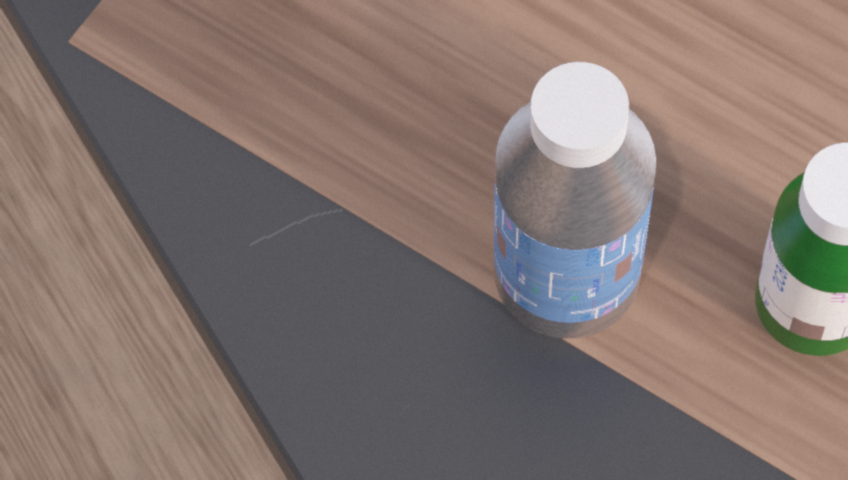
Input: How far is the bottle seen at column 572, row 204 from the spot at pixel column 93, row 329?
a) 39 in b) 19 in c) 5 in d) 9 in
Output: a)
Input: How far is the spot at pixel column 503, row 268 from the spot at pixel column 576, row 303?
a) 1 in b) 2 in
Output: a)
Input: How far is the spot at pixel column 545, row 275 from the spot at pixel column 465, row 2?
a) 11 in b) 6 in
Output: b)
